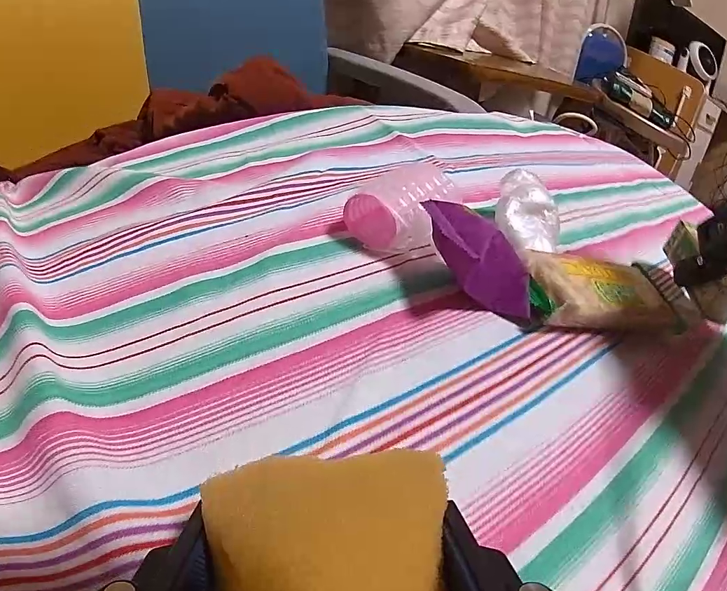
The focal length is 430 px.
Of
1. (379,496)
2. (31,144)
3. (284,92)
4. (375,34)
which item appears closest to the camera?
(379,496)

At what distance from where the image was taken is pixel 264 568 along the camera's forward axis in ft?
0.25

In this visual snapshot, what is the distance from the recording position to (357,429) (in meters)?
0.15

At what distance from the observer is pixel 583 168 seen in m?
0.43

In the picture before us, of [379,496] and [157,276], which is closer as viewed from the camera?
[379,496]

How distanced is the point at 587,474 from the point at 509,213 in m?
0.15

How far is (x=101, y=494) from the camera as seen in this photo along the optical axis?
0.348 feet

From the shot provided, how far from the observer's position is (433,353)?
183mm

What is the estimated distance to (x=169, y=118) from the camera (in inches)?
19.50

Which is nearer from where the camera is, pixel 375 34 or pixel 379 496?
pixel 379 496

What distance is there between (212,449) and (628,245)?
33.5 centimetres

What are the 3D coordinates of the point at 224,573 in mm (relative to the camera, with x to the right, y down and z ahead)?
(-32, 63, 80)

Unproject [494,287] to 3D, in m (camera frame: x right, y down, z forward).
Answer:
(0.061, -0.006, 0.197)

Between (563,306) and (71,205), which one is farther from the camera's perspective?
(71,205)

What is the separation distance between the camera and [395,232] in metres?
0.22

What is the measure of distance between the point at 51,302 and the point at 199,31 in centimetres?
75.9

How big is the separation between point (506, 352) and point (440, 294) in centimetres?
4.6

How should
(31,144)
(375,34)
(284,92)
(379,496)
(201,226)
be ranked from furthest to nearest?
1. (375,34)
2. (31,144)
3. (284,92)
4. (201,226)
5. (379,496)

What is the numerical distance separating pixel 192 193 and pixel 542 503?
263 mm

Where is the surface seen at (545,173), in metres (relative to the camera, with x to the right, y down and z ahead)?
(0.174, -0.124, 0.380)

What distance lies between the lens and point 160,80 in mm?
702

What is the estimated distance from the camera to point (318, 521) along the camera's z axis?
86 mm

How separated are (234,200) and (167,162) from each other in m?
0.09
